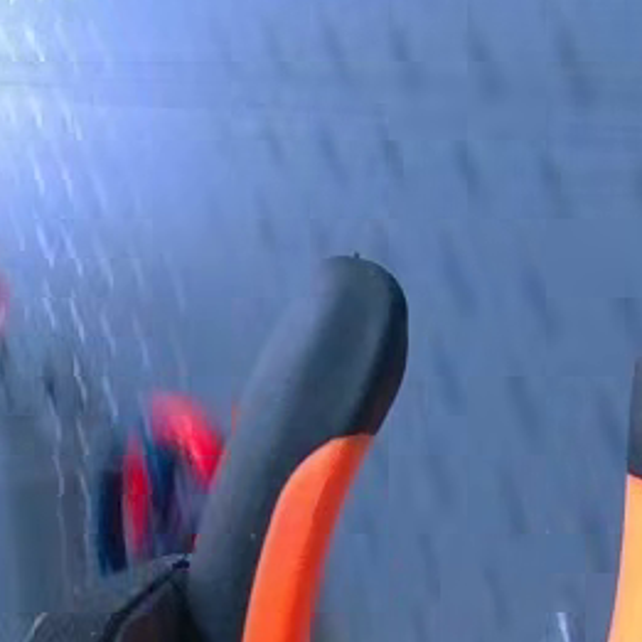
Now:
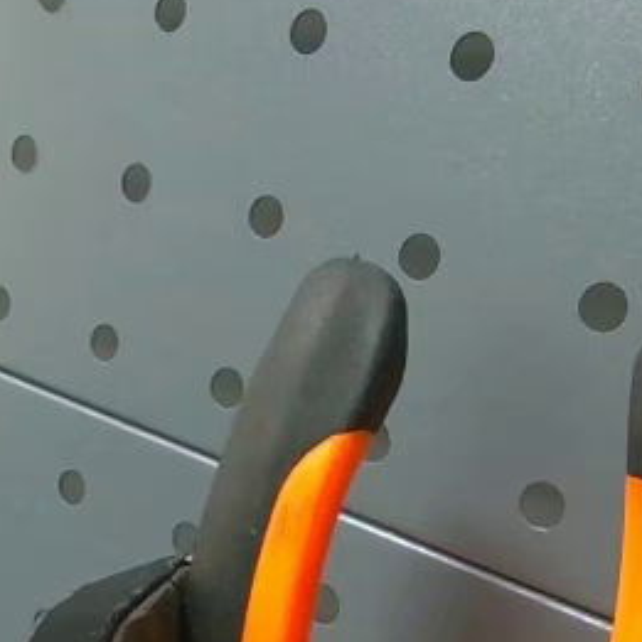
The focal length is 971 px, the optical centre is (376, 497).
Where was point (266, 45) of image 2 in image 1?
out of view
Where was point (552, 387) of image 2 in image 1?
out of view
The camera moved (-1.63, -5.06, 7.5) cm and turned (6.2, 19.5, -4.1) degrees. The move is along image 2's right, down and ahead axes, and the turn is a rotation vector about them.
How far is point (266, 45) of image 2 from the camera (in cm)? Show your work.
In image 1: out of view, so can't triangulate
Estimated depth: about 13.0 cm
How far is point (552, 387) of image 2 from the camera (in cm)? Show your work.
In image 1: out of view, so can't triangulate
Estimated depth: about 11.4 cm
